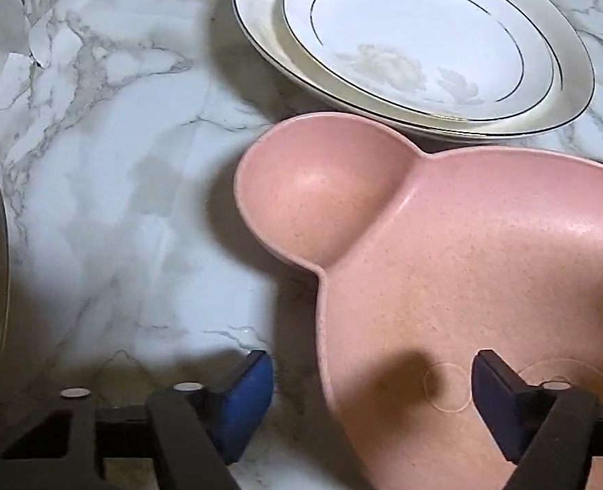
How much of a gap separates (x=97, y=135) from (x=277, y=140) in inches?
3.73

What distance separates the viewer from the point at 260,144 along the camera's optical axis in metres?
0.187

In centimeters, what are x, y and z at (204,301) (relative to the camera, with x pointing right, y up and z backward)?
(-3.6, -2.1, -18.9)

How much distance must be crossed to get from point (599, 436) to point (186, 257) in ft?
0.515

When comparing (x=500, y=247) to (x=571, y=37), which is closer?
(x=500, y=247)

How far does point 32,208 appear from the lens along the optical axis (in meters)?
0.202

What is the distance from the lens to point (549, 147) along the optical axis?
25.3 centimetres

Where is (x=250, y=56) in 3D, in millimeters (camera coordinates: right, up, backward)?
(-29, 100, -263)

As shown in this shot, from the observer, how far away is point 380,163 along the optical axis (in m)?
0.198

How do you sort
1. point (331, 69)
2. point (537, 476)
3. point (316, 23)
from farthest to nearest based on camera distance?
point (316, 23) → point (331, 69) → point (537, 476)

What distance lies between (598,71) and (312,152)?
24.6cm

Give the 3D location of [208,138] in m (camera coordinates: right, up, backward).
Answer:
(-0.043, 0.048, -0.231)

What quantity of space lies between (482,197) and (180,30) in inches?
7.49

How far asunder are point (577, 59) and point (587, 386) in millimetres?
187

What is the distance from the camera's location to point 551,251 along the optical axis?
204 mm

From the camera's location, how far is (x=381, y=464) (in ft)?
0.464

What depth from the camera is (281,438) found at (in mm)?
165

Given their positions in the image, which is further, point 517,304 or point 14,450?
point 517,304

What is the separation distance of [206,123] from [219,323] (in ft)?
0.328

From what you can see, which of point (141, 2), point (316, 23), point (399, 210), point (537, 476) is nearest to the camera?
point (537, 476)

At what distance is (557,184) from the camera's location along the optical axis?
7.98 inches

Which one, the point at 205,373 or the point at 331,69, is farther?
the point at 331,69

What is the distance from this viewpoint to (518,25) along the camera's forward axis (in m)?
0.279
